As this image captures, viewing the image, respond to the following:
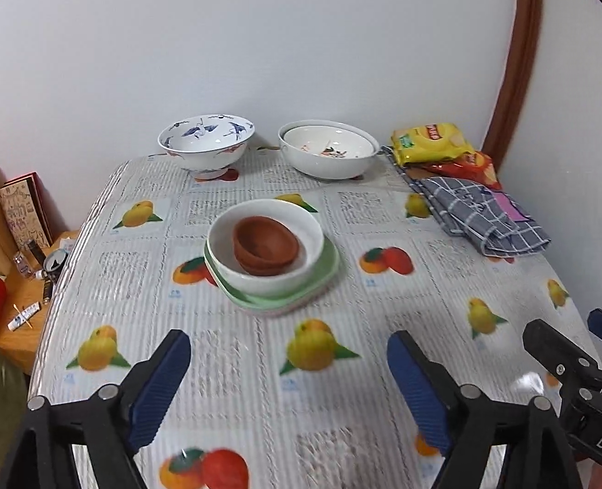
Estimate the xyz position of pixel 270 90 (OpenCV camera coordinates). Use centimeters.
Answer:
(-6.1, -32.7, 53.6)

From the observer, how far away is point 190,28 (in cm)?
40.7

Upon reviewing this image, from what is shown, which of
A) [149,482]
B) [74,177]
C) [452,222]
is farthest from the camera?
[74,177]

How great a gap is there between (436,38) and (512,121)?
32.7cm

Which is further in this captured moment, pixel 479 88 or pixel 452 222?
pixel 479 88

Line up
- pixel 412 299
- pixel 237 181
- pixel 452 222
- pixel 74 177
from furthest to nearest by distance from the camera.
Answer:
pixel 74 177
pixel 237 181
pixel 452 222
pixel 412 299

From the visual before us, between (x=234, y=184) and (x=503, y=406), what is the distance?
0.492m

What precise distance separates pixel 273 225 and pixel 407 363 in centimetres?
24.8

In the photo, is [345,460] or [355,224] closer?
[345,460]

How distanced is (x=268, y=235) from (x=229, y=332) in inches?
4.57

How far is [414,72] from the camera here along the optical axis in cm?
54.4

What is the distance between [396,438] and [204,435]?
0.185 metres

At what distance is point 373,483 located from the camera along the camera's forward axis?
185 mm

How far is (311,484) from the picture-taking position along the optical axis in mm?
183

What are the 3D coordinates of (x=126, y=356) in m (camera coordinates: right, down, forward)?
(-0.189, 0.120, 0.248)

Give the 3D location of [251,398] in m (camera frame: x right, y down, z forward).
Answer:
(-0.046, 0.147, 0.239)

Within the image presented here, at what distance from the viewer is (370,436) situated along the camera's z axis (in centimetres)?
22.0

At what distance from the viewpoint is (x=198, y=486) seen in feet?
0.551

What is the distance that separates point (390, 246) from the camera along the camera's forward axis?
412mm

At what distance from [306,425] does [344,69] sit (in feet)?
2.077

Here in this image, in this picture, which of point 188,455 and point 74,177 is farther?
point 74,177

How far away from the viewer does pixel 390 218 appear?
0.465 meters

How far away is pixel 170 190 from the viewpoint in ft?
1.525
